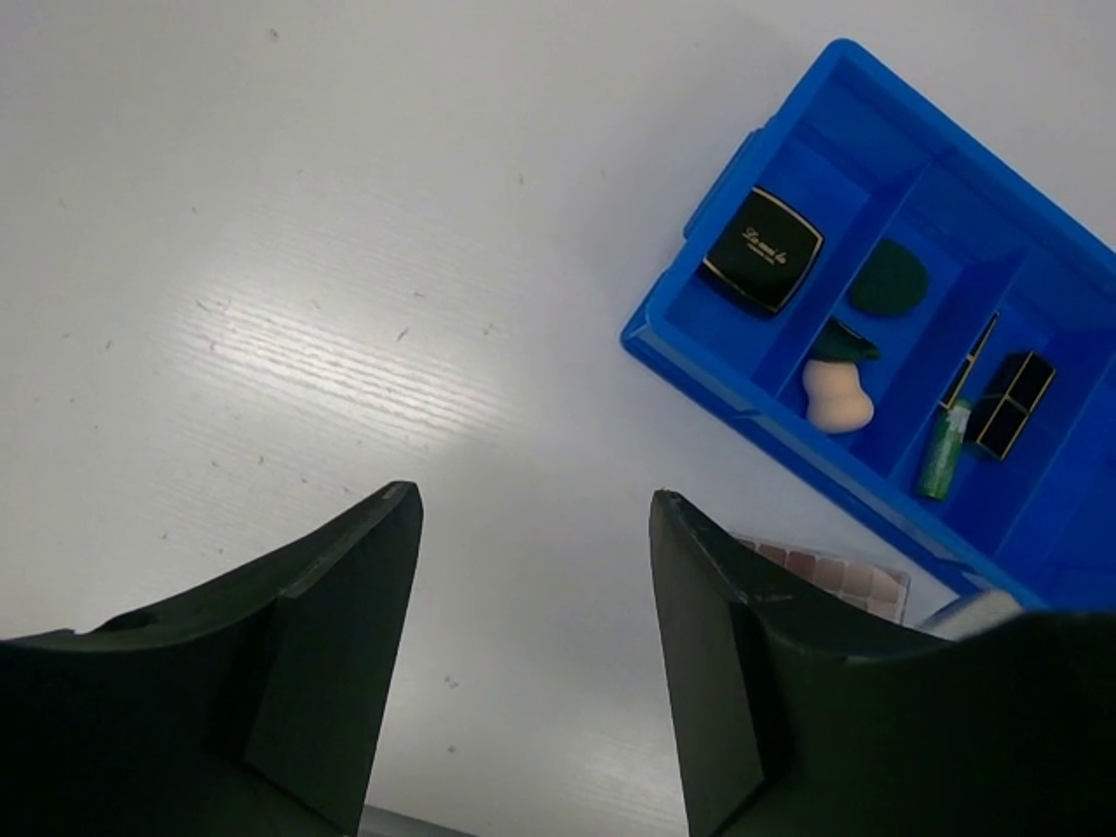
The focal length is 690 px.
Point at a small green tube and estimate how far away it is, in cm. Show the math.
Location: (944, 454)
Endpoints: (930, 498), (959, 399)
Size in the image = sqrt((959 - 930)^2 + (498 - 399)^2) = 103 px
Real size: about 6.7 cm
Distance = focal length * real size / size in the image = 690 * 6.7 / 103 = 44.9 cm
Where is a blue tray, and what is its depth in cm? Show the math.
Location: (858, 152)
Endpoints: (837, 501), (1052, 205)
Size in the image = sqrt((1052 - 837)^2 + (501 - 205)^2) = 366 px
Real size: about 20.5 cm
Distance = focal length * real size / size in the image = 690 * 20.5 / 366 = 38.6 cm
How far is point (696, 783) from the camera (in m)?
0.10
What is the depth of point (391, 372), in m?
0.41
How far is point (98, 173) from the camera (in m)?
0.39
